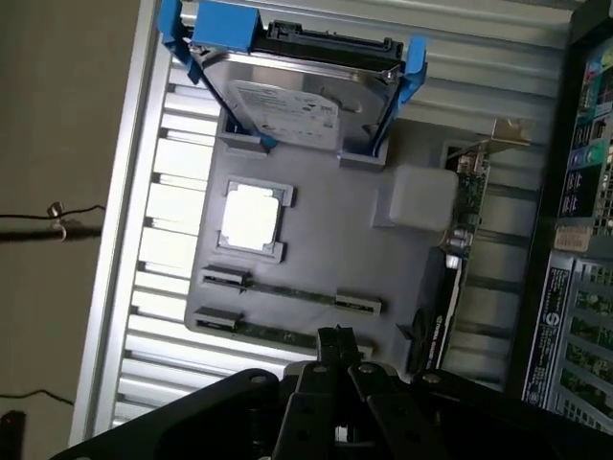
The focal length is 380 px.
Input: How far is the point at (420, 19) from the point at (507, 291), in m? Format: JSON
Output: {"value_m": 0.239}
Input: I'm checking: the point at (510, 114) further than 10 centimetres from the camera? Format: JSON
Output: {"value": true}
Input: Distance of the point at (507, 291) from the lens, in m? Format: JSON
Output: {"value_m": 0.312}
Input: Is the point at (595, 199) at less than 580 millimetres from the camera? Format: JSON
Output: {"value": true}
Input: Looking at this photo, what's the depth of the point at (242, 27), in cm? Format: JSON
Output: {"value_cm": 16.2}
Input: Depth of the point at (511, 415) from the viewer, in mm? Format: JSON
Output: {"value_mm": 85}
